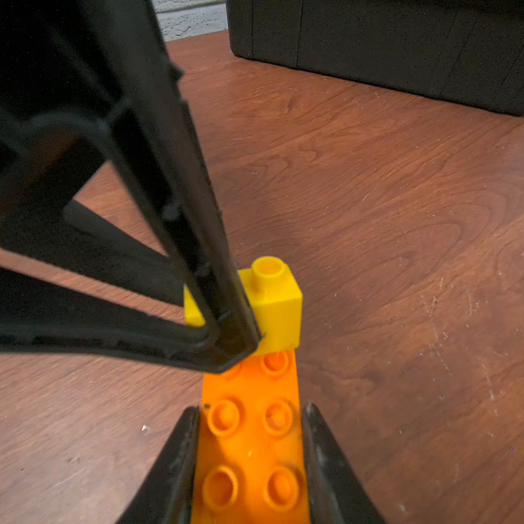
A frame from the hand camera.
Which is nearer to the fingers' tips: the orange block or the small yellow lego brick near (272, 290)?
=> The orange block
